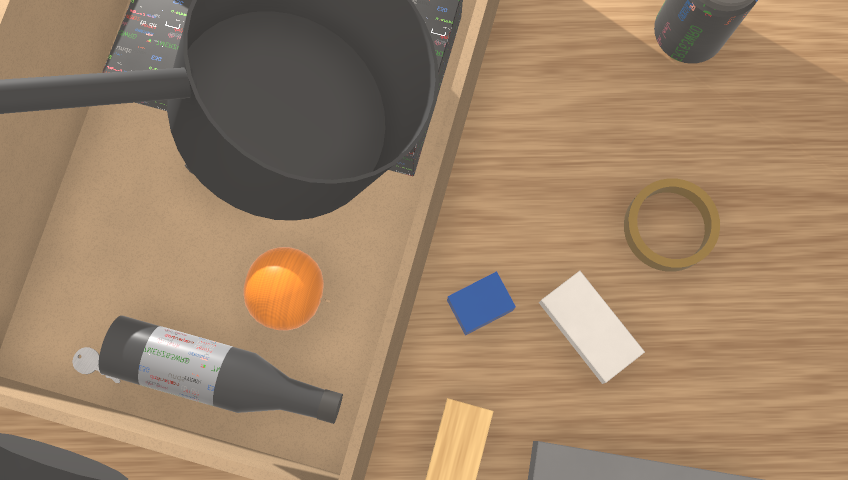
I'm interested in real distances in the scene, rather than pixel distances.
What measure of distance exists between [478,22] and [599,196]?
27.7 cm

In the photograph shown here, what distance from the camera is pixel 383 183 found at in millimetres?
1003

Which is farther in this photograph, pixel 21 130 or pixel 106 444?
pixel 106 444

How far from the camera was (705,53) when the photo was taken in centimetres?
100.2

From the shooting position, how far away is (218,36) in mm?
819

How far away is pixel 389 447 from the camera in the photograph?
3.119ft

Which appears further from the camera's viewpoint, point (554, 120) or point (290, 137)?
point (554, 120)

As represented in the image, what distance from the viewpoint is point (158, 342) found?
912mm

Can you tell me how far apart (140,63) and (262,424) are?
0.368 m

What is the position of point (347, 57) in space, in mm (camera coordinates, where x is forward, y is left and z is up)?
(861, 69, 165)

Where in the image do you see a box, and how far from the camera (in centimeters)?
(591,327), 95.3 centimeters

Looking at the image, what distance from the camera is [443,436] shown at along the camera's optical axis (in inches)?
36.35

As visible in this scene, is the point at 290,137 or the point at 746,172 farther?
the point at 746,172

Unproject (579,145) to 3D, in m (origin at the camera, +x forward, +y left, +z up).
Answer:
(1.015, -0.165, 0.101)

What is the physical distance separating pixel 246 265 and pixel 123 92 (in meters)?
0.353

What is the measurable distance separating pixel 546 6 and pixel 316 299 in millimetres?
413

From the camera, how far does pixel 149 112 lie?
1.018 metres

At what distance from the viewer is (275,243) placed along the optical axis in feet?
3.246

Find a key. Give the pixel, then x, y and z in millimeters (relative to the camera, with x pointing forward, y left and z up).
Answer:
(88, 362), at (961, 338, -123)
